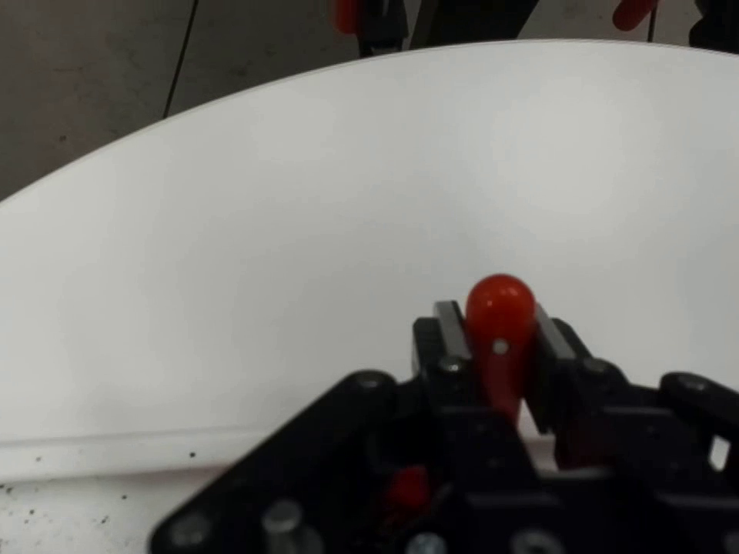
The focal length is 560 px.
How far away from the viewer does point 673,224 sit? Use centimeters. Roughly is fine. ~25 cm
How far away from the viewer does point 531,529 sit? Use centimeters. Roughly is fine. ~7 cm
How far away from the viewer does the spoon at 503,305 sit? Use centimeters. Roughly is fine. ~15 cm
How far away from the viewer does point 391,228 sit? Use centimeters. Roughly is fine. ~24 cm
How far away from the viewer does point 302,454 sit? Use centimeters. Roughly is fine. ~10 cm
